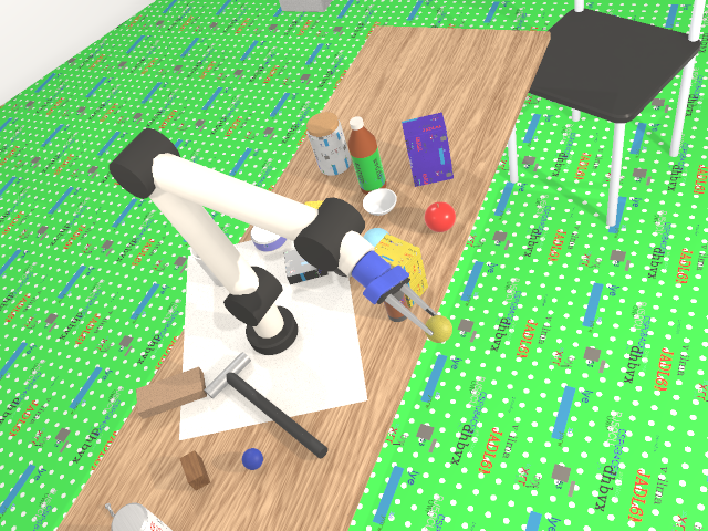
depth to the box at (428, 149):
1.60 m.
line length point (420, 293) to the jar at (329, 143):
0.46 m.
point (389, 52) to the hammer at (262, 404) dist:
1.17 m.
